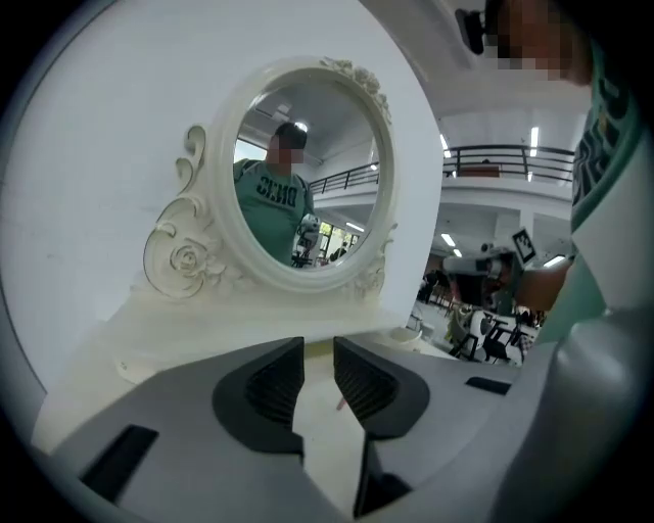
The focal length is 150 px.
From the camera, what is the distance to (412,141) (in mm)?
526

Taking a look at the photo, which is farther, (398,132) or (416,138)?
(416,138)

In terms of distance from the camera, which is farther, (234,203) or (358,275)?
(358,275)

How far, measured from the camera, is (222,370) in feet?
0.199

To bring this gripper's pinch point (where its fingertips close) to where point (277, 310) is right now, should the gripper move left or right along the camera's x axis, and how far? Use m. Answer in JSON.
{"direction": "left", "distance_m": 0.119}

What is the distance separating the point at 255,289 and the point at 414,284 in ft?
2.924

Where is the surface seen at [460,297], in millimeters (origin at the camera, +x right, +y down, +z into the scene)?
(250, 68, 231)

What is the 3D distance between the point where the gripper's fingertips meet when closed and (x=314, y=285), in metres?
0.267

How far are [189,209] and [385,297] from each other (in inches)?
27.54

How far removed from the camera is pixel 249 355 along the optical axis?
0.257 ft

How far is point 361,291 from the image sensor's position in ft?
1.646

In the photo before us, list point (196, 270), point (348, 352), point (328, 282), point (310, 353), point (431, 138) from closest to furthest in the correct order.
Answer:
point (348, 352)
point (196, 270)
point (310, 353)
point (328, 282)
point (431, 138)

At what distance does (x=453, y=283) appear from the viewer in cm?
23.5

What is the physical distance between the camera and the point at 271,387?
0.239 ft

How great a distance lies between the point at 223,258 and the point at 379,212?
467mm

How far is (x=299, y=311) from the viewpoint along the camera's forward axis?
0.365m

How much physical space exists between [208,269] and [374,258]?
45.6 cm

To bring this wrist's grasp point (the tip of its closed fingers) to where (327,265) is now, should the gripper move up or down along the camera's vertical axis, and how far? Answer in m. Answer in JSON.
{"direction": "up", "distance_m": 0.043}

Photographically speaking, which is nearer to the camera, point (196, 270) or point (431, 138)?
point (196, 270)

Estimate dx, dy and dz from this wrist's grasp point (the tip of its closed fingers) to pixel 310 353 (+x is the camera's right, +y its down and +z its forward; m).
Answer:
(-0.046, 0.165, 0.220)

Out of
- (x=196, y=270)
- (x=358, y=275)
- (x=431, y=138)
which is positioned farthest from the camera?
(x=431, y=138)

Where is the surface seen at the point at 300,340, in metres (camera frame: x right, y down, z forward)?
(-0.018, 0.058, 0.104)

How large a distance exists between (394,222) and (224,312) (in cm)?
55.6

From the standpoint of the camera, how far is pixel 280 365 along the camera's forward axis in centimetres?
8.2

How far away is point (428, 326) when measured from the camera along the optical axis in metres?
2.540

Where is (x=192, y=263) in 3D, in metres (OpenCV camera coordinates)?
(-0.228, 0.003, 0.214)

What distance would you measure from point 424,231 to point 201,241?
0.964 meters
